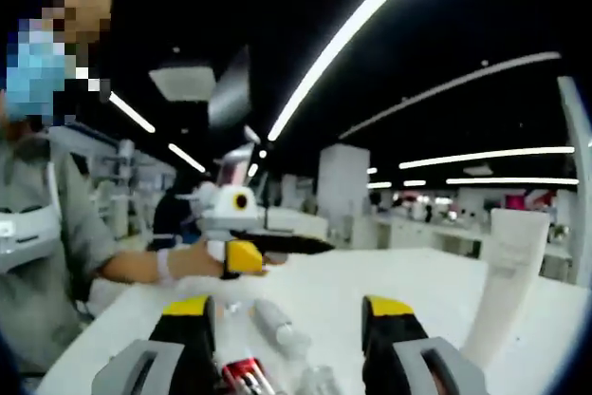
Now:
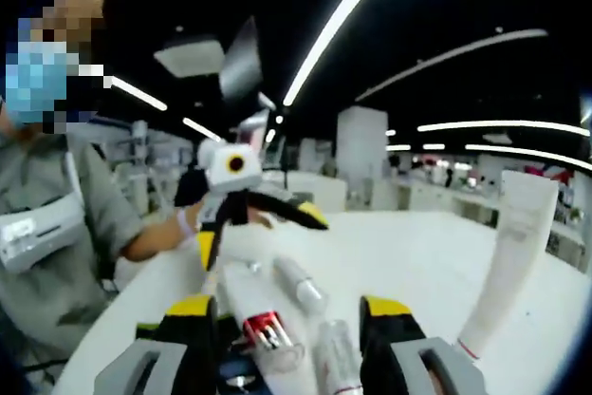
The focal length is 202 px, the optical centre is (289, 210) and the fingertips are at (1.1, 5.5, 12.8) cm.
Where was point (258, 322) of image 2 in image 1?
[238, 368]
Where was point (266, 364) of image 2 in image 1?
out of view
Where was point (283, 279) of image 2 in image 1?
[262, 324]
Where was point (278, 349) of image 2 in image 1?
out of view
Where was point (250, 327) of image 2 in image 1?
[230, 373]
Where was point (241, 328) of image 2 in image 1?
[220, 373]
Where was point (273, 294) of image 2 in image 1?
[252, 341]
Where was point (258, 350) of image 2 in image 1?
out of view
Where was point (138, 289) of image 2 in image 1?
[114, 318]
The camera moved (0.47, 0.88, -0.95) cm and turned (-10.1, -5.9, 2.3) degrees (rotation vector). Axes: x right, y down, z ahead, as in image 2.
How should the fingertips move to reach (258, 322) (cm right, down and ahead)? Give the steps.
Match in image 1: (238, 368)
Lens distortion: too large to triangulate
Depth ~ 15.4 cm
Right of the camera ~ -2.7 cm
Down from the camera ~ 9.7 cm
Offset = (right, down, depth) - fingertips = (-2.7, 9.7, 15.4) - (1.1, 5.5, 12.8) = (-3.8, 4.2, 2.6) cm
Between the fingers? no
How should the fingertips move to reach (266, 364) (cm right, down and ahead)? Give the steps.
Match in image 1: out of view, so can't triangulate
Depth ~ 13.3 cm
Right of the camera ~ -2.0 cm
Down from the camera ~ 12.9 cm
Offset = (right, down, depth) - fingertips = (-2.0, 12.9, 13.3) - (1.1, 5.5, 12.8) = (-3.1, 7.4, 0.5) cm
Between the fingers? no
